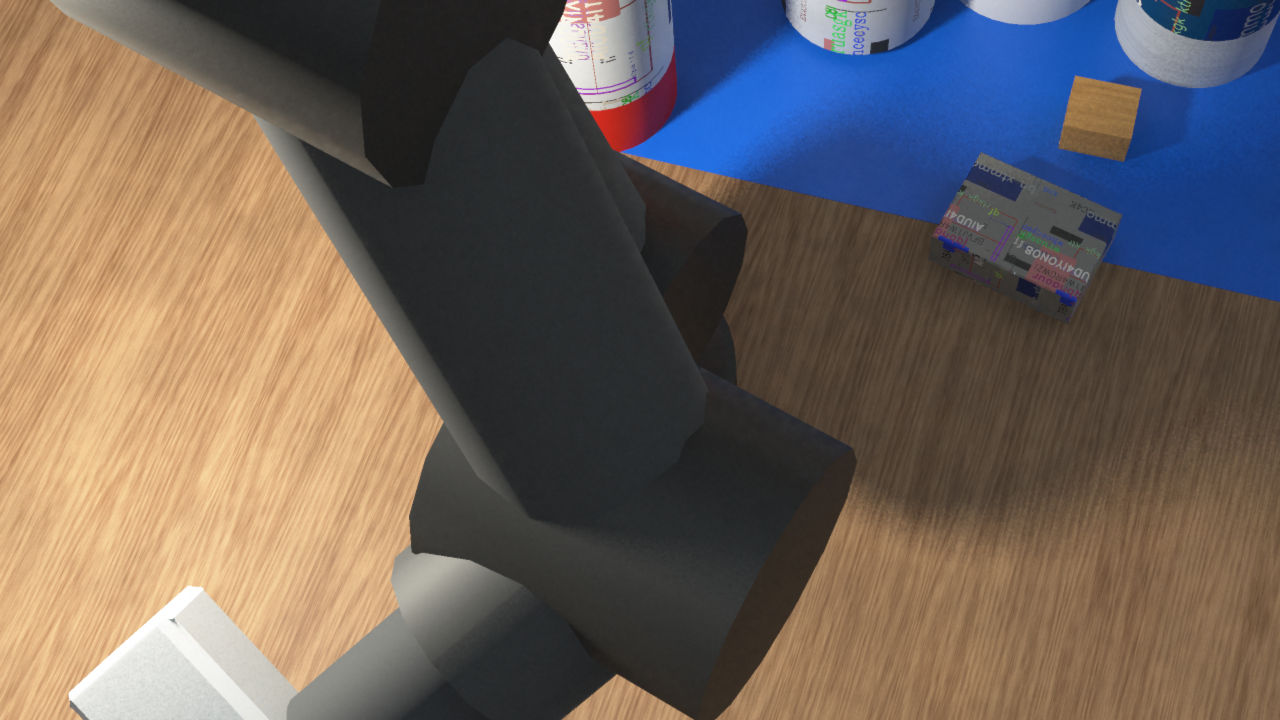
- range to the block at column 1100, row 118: 89.3cm
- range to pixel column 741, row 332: 88.0cm
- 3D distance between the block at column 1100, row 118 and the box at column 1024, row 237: 7.9cm
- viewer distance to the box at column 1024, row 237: 86.4cm
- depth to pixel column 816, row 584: 82.4cm
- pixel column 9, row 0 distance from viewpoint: 99.0cm
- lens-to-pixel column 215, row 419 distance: 87.7cm
